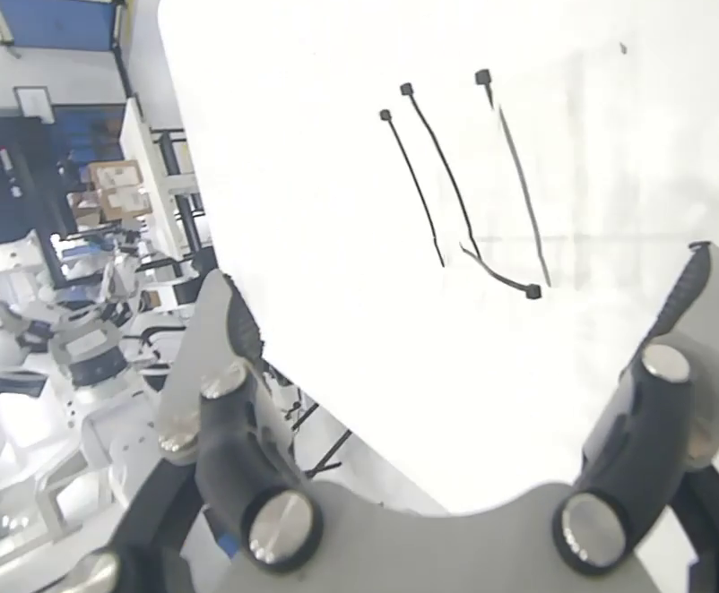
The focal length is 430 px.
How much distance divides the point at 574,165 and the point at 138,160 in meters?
1.983

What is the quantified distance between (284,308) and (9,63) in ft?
17.940

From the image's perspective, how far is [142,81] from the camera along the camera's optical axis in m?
4.255

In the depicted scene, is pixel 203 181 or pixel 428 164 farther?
pixel 203 181

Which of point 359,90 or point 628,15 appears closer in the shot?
point 628,15

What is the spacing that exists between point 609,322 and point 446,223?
0.349ft

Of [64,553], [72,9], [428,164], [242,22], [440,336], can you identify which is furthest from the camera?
[64,553]

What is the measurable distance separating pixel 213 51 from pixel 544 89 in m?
0.475

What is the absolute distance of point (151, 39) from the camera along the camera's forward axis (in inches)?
135.42

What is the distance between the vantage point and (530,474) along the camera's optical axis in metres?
0.234

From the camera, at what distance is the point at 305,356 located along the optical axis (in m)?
0.540

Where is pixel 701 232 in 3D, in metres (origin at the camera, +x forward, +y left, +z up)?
(0.114, -0.117, 0.021)

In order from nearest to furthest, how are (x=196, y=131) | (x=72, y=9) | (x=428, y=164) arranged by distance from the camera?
(x=428, y=164) → (x=196, y=131) → (x=72, y=9)

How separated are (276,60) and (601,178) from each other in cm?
31.4

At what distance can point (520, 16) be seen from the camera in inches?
5.73

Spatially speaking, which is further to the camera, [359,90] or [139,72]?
[139,72]

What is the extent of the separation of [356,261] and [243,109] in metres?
0.253

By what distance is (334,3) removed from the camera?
254 mm

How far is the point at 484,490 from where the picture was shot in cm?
28.4

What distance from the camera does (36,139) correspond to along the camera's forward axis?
433.1 cm

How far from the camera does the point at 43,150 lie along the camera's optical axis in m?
4.346

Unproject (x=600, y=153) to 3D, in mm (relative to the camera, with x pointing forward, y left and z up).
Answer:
(136, -94, 55)

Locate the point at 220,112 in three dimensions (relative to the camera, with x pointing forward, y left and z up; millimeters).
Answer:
(546, 168, 238)
